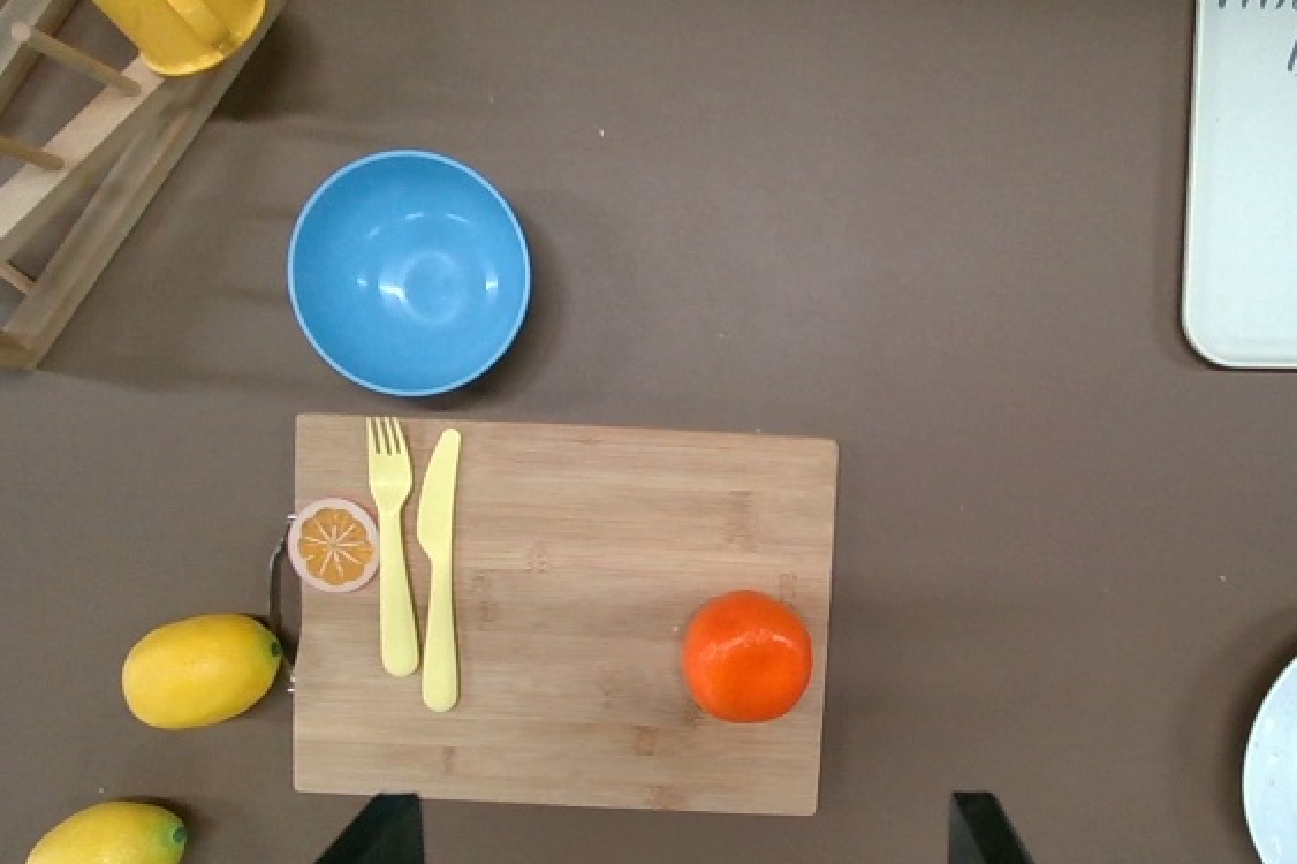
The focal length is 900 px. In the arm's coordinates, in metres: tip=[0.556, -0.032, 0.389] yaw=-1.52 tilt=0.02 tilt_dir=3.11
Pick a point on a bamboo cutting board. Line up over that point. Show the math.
Bamboo cutting board: pixel (595, 533)
Spot straight below the gripper: (729, 508)
Gap right in the picture ≈ -0.083 m
Gap up in the picture ≈ -0.014 m
Picture right, in the arm's axes = (cos(yaw), sin(yaw)) = (cos(-1.52), sin(-1.52)) = (0.051, -0.999)
Picture up, in the arm's axes = (-sin(yaw), cos(yaw)) = (0.999, 0.051)
Move = gap right × picture right + gap up × picture up = -0.083 × (0.051, -0.999) + (-0.014) × (0.999, 0.051) = (-0.018, 0.082) m
Target = tip + move = (0.556, -0.032) + (-0.018, 0.082) = (0.538, 0.050) m
Length of the move = √((-0.018)² + 0.082²) = 0.084 m
Lined up to begin with (within 0.02 m)? 0.084 ≥ 0.02, so no
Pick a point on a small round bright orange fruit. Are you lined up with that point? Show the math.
Small round bright orange fruit: pixel (749, 650)
Spot straight below the gripper: (729, 508)
Gap right in the picture ≈ 0.011 m
Gap up in the picture ≈ -0.069 m
Picture right, in the arm's axes = (cos(yaw), sin(yaw)) = (cos(-1.52), sin(-1.52)) = (0.051, -0.999)
Picture up, in the arm's axes = (-sin(yaw), cos(yaw)) = (0.999, 0.051)
Move = gap right × picture right + gap up × picture up = 0.011 × (0.051, -0.999) + (-0.069) × (0.999, 0.051) = (-0.068, -0.015) m
Target = tip + move = (0.556, -0.032) + (-0.068, -0.015) = (0.488, -0.047) m
Length of the move = √((-0.068)² + (-0.015)²) = 0.070 m
Lined up (within 0.02 m)? 0.070 ≥ 0.02, so no
